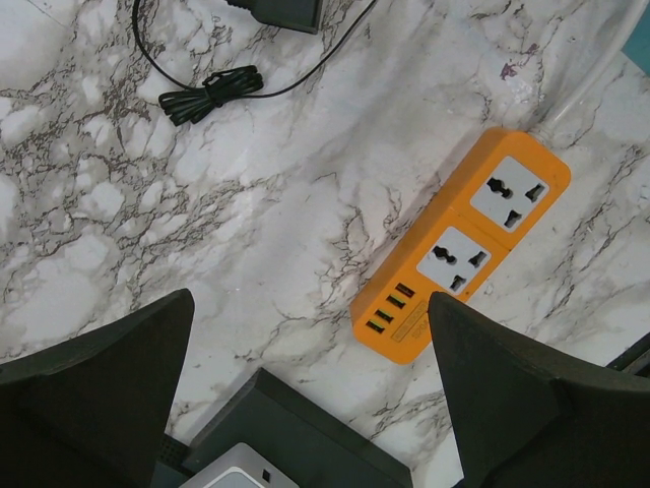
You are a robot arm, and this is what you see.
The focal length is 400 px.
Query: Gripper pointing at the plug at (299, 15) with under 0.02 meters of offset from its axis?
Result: no
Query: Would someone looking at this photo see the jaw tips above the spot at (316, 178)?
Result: no
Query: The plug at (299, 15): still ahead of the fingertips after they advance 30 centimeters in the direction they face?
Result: no
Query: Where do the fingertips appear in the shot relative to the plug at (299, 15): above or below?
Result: below
